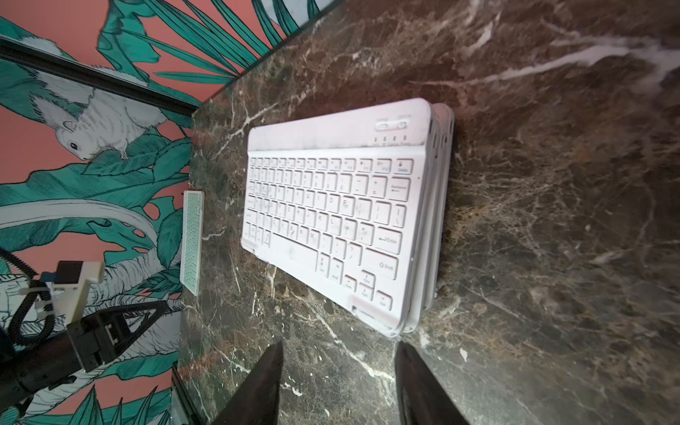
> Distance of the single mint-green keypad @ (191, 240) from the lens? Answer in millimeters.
approx. 629 mm
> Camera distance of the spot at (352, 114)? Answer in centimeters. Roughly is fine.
approx. 19 cm
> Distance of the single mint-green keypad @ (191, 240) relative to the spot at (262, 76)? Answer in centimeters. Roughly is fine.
approx. 44 cm
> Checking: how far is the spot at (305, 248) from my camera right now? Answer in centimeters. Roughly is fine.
approx. 24 cm
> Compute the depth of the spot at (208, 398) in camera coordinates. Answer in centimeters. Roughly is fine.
approx. 52 cm
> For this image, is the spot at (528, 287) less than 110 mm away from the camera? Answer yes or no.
no
